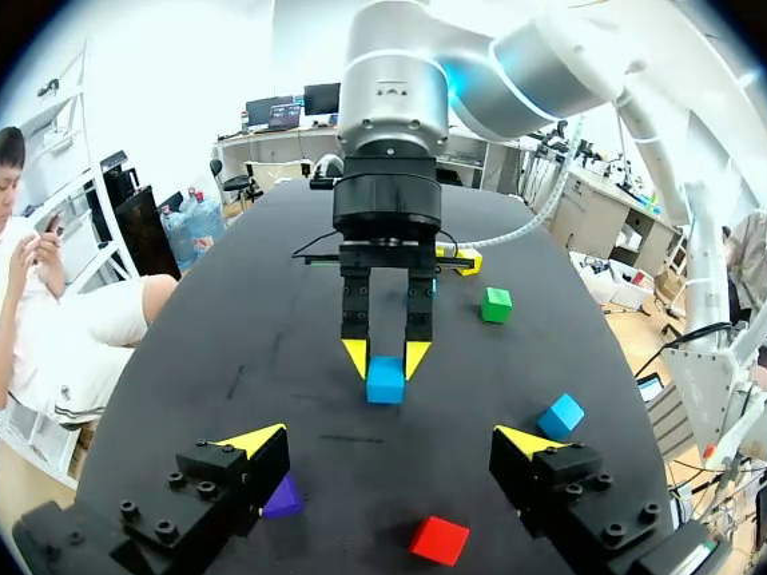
Prompt: Is the blue cube @ [385, 373] wider than 13 millimetres in width? (yes/no)
Response: Yes

Prompt: So to get the red cube @ [438, 540] to the blue cube @ [385, 373], are we moving it closer to the camera or farther from the camera?
Response: Farther

Prompt: So in this shot, is the red cube @ [438, 540] right or left of the purple cube @ [285, 502]?
Response: Right

Prompt: The green cube @ [499, 301] is the target. Which way does the purple cube @ [285, 502] have to move in the image to reach it, right or left?
Response: Right

